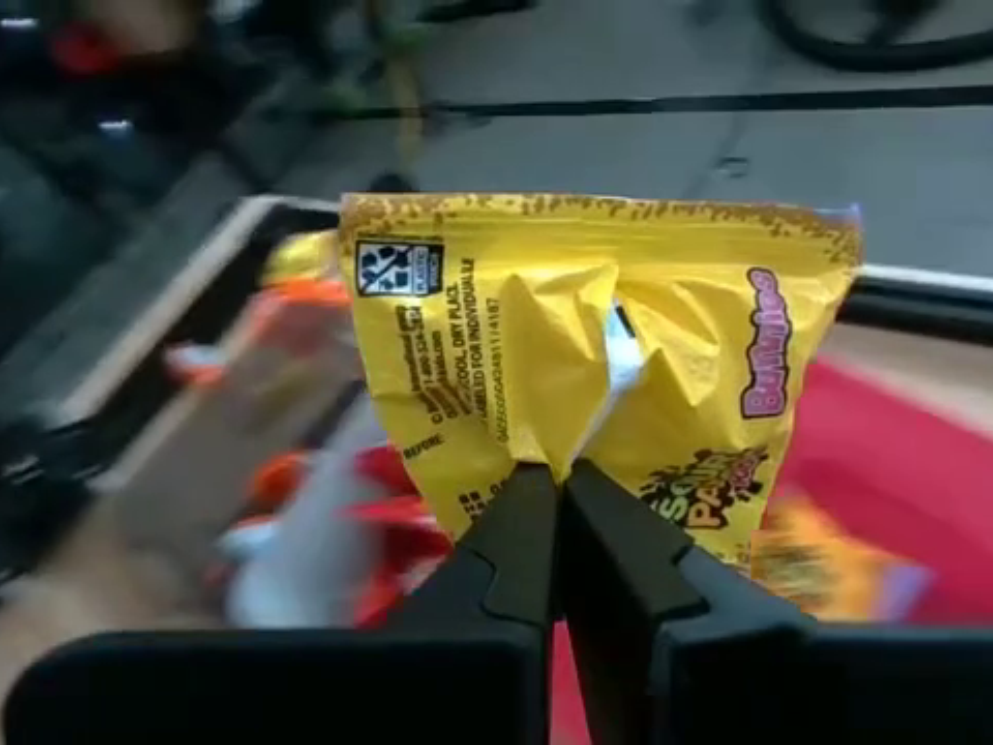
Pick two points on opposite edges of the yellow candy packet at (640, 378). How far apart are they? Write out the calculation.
Real size ≈ 7.0 cm
Edge pixels: (364, 365), (800, 386)
Apparent size = sqrt((800 - 364)^2 + (386 - 365)^2) = 437 px
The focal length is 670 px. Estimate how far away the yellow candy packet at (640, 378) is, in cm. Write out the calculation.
Distance from the camera = focal length * real size / apparent size = 670 * 7.0 / 437 = 10.7 cm
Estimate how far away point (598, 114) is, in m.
2.223
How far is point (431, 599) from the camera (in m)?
0.063
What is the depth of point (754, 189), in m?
1.699
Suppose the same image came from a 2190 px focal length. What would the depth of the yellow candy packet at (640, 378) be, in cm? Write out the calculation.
Distance from the camera = focal length * real size / apparent size = 2190 * 7.0 / 437 = 35.1 cm
